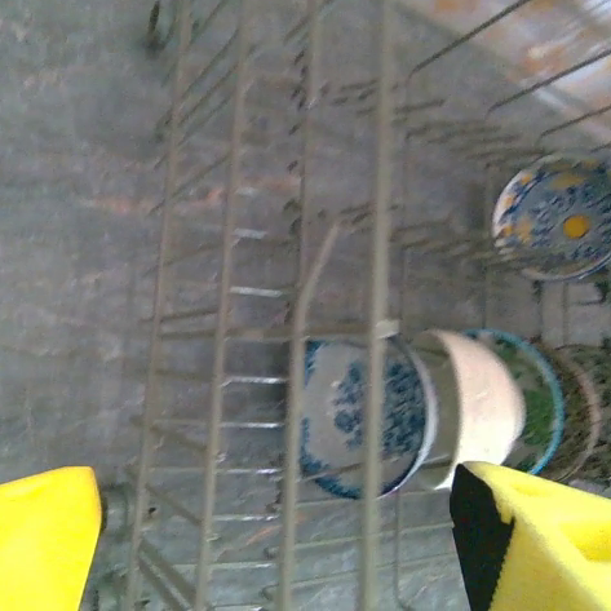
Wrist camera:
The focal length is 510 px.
Quick check: is the hand left or right of the green-rimmed bowl seen at <535, 402> in the frame?
=> Left
Is the plain white bowl seen at <487, 398> within 20 cm of the gripper's fingertips in a straight line?
=> No
